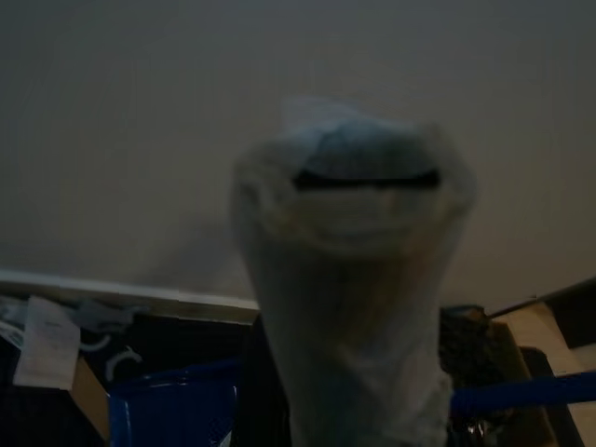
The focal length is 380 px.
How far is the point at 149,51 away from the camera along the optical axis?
32.2cm

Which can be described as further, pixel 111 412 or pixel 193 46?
pixel 111 412

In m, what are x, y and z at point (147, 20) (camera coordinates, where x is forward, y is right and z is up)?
(0.301, -0.123, 0.159)

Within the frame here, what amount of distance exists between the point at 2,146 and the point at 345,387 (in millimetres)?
470

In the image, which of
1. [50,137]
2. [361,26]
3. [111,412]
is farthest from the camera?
[111,412]

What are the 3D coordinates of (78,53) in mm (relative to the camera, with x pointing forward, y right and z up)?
(318, -188, 141)

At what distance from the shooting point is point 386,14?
1.016ft

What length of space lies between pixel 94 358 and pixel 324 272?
2.506ft

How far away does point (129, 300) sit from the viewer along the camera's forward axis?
727mm

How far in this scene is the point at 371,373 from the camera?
7.2 cm

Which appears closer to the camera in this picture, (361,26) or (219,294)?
(361,26)

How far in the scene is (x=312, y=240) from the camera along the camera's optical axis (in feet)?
0.301

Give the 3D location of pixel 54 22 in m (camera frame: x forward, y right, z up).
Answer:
(0.296, -0.194, 0.155)

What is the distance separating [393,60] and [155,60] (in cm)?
21.2

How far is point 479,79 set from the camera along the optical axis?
1.205ft

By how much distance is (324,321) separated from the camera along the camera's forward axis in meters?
0.072

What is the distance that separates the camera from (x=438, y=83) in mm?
368

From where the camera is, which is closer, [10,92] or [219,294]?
[10,92]

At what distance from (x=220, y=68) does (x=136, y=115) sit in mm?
103

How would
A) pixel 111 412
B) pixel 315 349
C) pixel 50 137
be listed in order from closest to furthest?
pixel 315 349
pixel 50 137
pixel 111 412

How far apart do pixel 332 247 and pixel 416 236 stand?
2.2 centimetres

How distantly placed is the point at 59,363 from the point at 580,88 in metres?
0.841

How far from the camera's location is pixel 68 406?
25.29 inches
